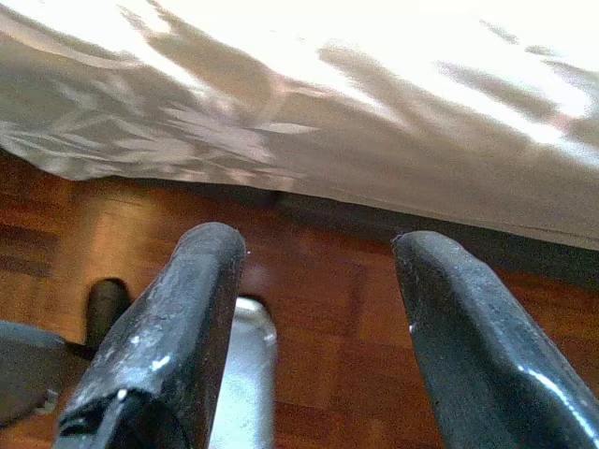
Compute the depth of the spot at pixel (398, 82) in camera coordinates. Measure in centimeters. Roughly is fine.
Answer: Roughly 29 cm.
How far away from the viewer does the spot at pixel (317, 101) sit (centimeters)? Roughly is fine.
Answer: Roughly 29 cm.
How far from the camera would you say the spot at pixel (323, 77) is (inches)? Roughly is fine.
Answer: Roughly 11 in.
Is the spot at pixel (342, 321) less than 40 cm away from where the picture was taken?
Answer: No.
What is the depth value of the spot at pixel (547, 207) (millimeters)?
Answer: Roughly 375 mm.
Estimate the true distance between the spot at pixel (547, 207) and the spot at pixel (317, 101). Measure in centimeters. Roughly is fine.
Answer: Roughly 26 cm.
